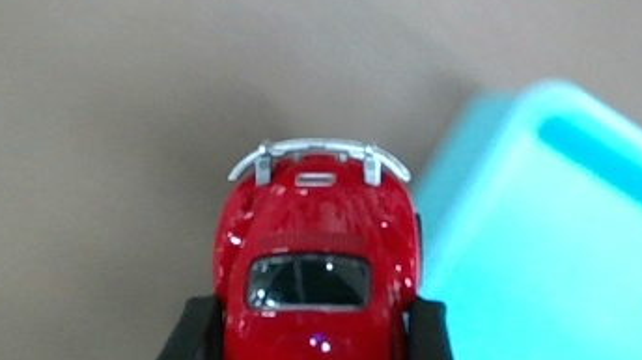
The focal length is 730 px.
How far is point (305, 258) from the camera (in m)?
0.139
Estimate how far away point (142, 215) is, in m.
0.315
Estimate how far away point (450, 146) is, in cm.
32.3
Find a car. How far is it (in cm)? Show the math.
Pixel: (316, 347)
Endpoints: (223, 333), (405, 333)
Apparent span = 405 - 223 = 182 px
True span ≈ 3.5 cm
Depth = focal length × true span / apparent span = 730 × 3.5 / 182 = 14.0 cm
